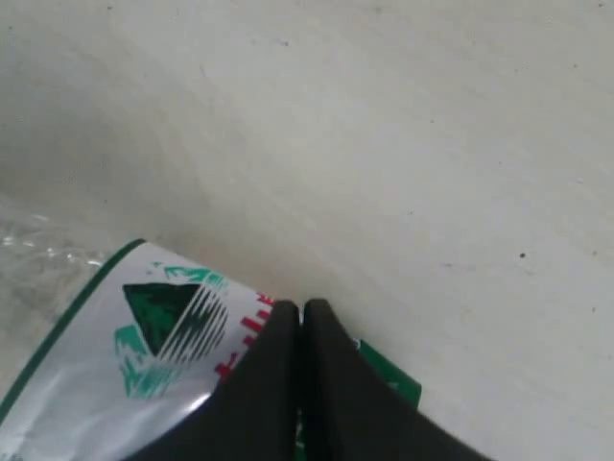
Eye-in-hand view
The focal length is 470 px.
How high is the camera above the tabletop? It's 14.9 cm up.
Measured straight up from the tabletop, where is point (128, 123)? It's 0.0 cm up.
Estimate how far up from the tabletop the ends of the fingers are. I'd estimate 3.0 cm.
